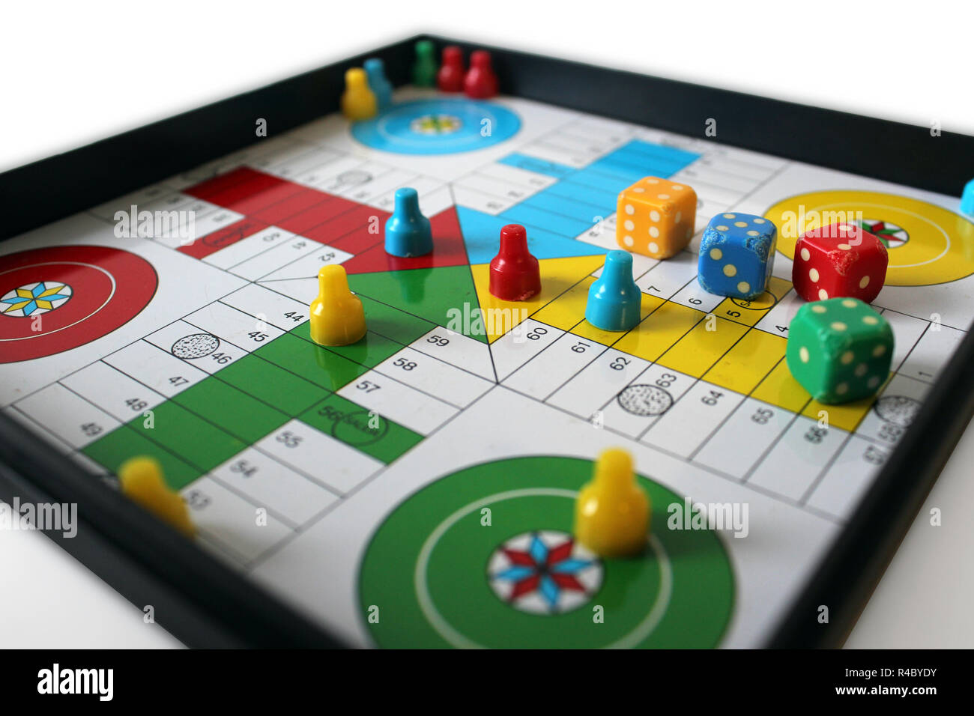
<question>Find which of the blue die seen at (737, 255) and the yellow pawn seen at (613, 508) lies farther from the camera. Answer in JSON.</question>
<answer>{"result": "blue die"}</answer>
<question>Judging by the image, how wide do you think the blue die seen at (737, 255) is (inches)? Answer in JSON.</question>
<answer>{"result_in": 0.6}</answer>
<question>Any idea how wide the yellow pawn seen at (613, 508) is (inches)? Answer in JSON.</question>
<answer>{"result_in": 0.5}</answer>
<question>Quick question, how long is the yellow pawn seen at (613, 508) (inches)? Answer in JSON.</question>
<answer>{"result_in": 0.7}</answer>
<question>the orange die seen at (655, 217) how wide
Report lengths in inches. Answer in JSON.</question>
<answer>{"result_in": 0.7}</answer>
